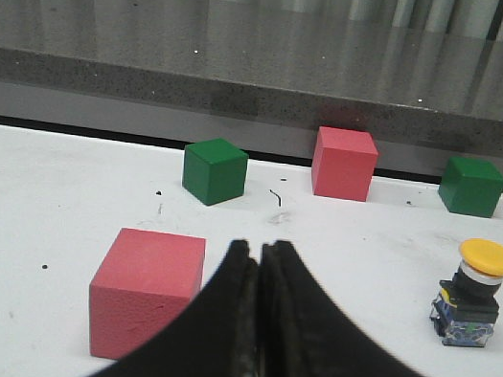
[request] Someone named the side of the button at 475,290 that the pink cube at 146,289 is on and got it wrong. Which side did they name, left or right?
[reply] right
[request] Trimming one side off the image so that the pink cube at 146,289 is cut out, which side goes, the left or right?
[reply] left
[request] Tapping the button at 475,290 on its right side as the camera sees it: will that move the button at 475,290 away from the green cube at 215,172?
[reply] no
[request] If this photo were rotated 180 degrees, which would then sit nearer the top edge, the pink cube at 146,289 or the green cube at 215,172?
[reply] the pink cube
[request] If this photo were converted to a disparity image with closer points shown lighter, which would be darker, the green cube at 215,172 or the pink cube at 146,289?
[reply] the green cube
